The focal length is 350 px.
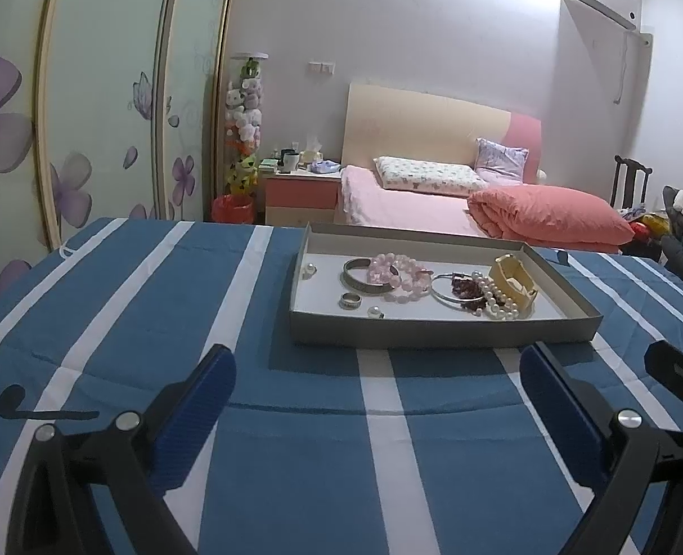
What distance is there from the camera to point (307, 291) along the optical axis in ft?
1.21

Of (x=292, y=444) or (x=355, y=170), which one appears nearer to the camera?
(x=292, y=444)

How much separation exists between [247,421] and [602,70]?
335.1 centimetres

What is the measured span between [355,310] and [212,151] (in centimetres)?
214.6

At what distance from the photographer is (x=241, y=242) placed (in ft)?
1.52

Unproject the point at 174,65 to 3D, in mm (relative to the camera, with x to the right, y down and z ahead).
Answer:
(-822, -967, 1265)

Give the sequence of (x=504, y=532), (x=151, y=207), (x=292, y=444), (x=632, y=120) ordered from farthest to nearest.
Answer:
(x=632, y=120), (x=151, y=207), (x=292, y=444), (x=504, y=532)

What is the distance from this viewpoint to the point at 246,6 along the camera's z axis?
1.69 metres

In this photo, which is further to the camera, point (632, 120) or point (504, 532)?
point (632, 120)

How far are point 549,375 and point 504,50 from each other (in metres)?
2.68

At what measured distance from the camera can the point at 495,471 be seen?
18.8 cm

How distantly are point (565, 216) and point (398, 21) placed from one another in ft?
5.51

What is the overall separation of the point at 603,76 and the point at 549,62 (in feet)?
2.09

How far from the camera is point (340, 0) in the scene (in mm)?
1722

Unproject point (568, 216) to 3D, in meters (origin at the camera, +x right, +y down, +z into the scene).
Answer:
(0.933, -0.241, 1.190)

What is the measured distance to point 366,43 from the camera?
1.88 m

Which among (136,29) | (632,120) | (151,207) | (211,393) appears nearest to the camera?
(211,393)

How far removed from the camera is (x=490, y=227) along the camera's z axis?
144.5cm

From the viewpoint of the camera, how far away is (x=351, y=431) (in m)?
0.22

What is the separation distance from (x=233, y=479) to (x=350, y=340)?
0.15 meters

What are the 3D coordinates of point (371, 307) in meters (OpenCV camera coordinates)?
(0.029, 0.029, 0.333)

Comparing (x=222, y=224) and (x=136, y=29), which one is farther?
(x=136, y=29)

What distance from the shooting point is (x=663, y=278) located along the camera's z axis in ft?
1.59
